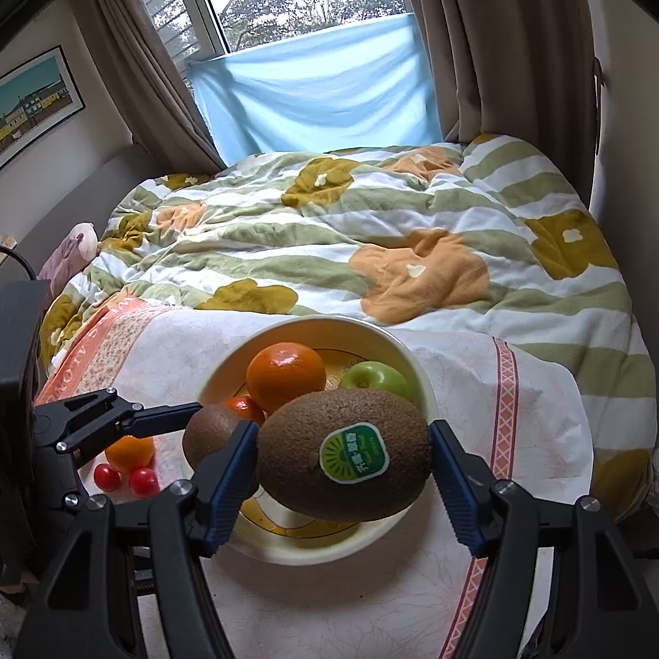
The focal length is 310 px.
**To sit in the horizontal centre of the image, should the white cloth near x=518, y=406 move right or left?**
Left.

**Toward which side of the frame must the white cloth near x=518, y=406 be moved to get to the green sticker? Say left or right.**
Left.

**Imagine the robot picked up the white cloth near x=518, y=406 and placed it at the green sticker. Would it have moved the object closer to the camera or farther from the camera?**
Closer.

**Is the green sticker too wide to fit in a gripper that opens to 0.032 m? Answer yes or no.**
No.

